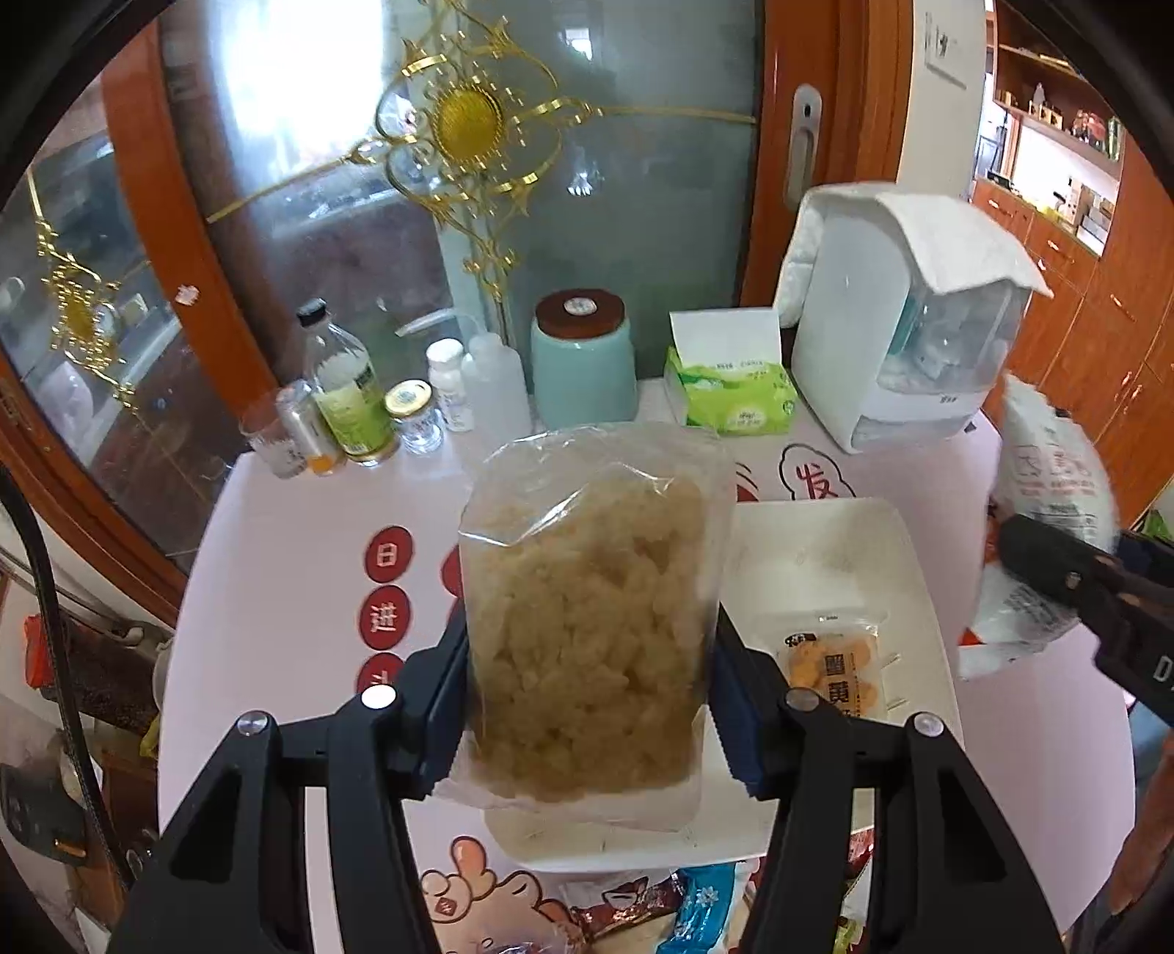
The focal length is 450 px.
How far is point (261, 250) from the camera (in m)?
0.337
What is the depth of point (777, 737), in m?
0.069
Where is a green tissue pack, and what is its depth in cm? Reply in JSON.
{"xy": [734, 388], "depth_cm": 43.2}
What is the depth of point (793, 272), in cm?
40.1
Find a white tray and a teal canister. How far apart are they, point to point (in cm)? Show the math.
White tray: pixel (821, 535), depth ≈ 34.1 cm
Teal canister: pixel (582, 360), depth ≈ 40.4 cm
Gap across the image ≈ 25.5 cm
Depth gap = 40.4 - 34.1 = 6.3 cm
Distance = sqrt(gap across the image^2 + depth gap^2) = sqrt(25.5^2 + 6.3^2) = 26.3 cm
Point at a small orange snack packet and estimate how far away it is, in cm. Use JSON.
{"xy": [833, 657], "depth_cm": 27.9}
